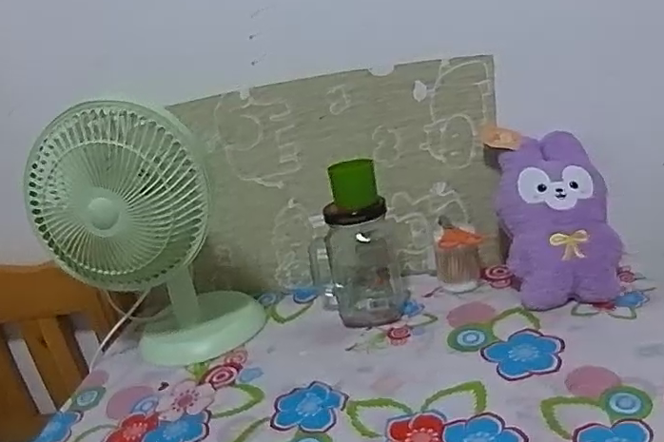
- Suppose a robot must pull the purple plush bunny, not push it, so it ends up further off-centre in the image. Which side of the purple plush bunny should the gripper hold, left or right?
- right
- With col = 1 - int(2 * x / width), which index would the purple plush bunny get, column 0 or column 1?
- column 0
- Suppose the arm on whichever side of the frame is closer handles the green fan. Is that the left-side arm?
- yes
